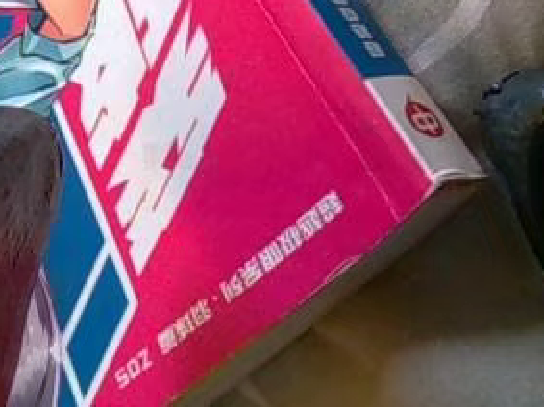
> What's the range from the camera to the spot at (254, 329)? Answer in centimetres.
10.6 cm
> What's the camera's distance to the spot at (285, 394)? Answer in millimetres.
126 mm
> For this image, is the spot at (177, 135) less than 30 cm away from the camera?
yes
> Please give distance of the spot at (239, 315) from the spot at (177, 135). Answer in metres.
0.028 m
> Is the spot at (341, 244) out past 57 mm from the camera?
yes
